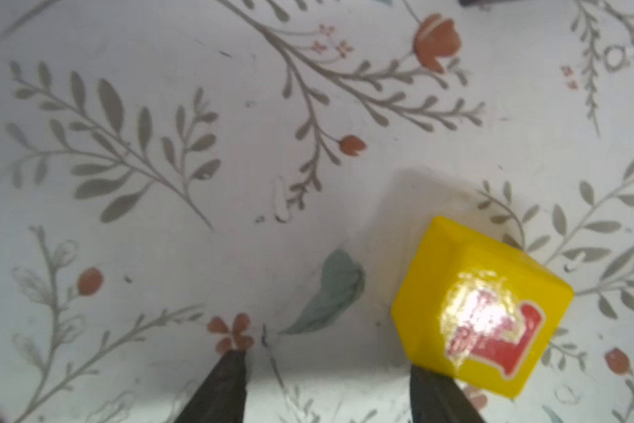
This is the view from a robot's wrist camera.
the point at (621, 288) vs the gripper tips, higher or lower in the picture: higher
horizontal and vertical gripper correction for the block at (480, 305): 32 mm to the right; 27 mm up
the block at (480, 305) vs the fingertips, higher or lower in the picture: higher
